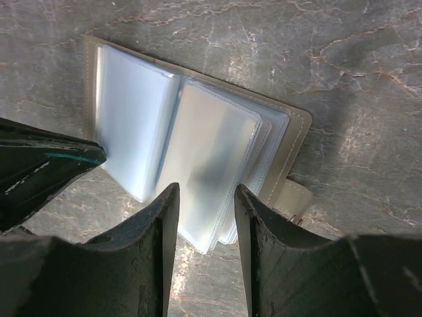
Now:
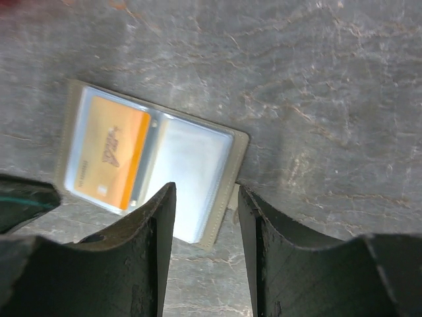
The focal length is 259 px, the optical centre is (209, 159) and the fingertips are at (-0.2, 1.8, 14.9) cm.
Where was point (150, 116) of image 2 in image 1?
[175, 85]
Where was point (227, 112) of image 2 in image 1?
[283, 81]
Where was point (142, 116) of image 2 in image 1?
[166, 85]
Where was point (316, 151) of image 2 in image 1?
[418, 145]
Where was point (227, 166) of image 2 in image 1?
[277, 155]
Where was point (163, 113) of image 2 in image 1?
[190, 83]
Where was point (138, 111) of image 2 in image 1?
[161, 79]
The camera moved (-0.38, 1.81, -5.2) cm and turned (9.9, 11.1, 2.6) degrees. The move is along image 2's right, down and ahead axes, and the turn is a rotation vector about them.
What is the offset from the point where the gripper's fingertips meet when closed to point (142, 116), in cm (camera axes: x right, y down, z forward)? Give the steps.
Same point in image 1: (166, 85)
Lens distortion: small
Corrected for the turn = (166, 85) rotated by (-9.9, -11.1, -2.6) degrees = (112, 132)
Shift in x = 112 − 142 = -30 px
Pixels from centre = 112 − 209 = -97 px
Depth = (focal length × move right − pixels from centre × move ahead) / shift = (259 × (-0.38) − (-97) × (-5.2)) / (-30) = (-98.42 − 504.4) / (-30) = -602.82 / (-30) = 20.1 cm
Right of the camera = (x − centre x) × depth / focal length = (142 − 209) × 20.1 / 259 = -5.2 cm
Down from the camera = (y − centre y) × depth / focal length = (116 − 159) × 20.1 / 259 = -3.3 cm
Offset = (right, down, depth) − fingertips = (-5.2, -3.3, 20.1) − (-0.2, 1.8, 14.9) = (-5.0, -5.1, 5.2) cm
Between the fingers? no
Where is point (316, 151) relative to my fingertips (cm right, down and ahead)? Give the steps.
Same point in image 1: (418, 145)
Lens distortion: small
Corrected for the turn = (418, 145) rotated by (-9.9, -11.1, -2.6) degrees = (346, 182)
Shift in y = 182 − 151 = 31 px
Pixels from centre = 182 − 159 = 23 px
Depth = (focal length × move down − pixels from centre × move ahead) / shift = (259 × 1.81 − 23 × (-5.2)) / 31 = (468.79 − (-119.6)) / 31 = 588.39 / 31 = 19.0 cm
Right of the camera = (x − centre x) × depth / focal length = (316 − 209) × 19.0 / 259 = 7.8 cm
Down from the camera = (y − centre y) × depth / focal length = (151 − 159) × 19.0 / 259 = -0.6 cm
Offset = (right, down, depth) − fingertips = (7.8, -0.6, 19.0) − (-0.2, 1.8, 14.9) = (8.0, -2.4, 4.1) cm
Between the fingers? no
